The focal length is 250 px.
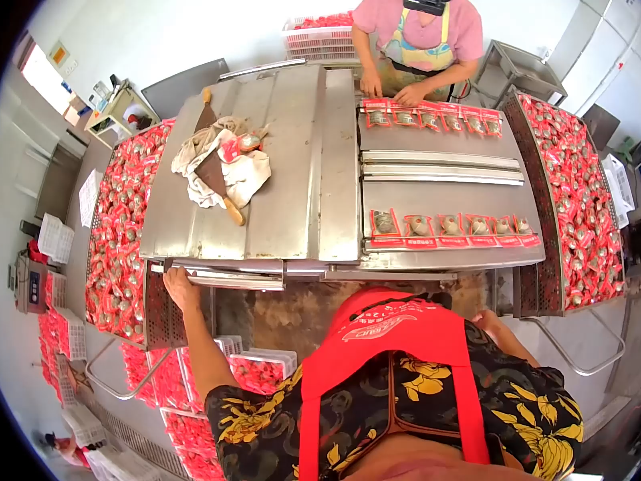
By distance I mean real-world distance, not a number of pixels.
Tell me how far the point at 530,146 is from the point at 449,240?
0.912 metres

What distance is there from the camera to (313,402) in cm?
24.0

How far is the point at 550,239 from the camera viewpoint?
75.7cm

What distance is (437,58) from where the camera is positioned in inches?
26.05

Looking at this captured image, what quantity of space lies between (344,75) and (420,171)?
444mm

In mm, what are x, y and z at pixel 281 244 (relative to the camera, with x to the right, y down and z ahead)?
(-90, 9, 565)

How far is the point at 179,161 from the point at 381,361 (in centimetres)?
71.3

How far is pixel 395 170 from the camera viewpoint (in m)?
0.771

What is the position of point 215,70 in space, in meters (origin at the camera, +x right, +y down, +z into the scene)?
(-1.009, -1.526, 1.720)

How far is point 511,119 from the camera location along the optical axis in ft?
3.384

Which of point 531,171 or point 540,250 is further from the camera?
point 531,171

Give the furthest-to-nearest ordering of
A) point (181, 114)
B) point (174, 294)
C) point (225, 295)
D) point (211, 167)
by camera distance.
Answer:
1. point (225, 295)
2. point (181, 114)
3. point (211, 167)
4. point (174, 294)

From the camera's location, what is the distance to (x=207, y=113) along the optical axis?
727 mm

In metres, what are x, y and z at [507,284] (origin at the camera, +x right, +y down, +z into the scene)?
(1.586, 0.395, 1.638)

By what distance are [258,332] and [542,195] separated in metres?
1.832

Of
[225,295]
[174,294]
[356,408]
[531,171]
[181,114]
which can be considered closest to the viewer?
[356,408]

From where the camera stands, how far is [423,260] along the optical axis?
0.682m

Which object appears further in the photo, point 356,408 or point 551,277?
point 551,277

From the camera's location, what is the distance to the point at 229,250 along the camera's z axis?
613 millimetres

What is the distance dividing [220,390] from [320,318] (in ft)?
3.621

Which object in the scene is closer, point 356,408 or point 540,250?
point 356,408

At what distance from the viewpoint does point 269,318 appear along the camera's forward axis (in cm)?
153.3

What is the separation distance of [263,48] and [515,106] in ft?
7.296
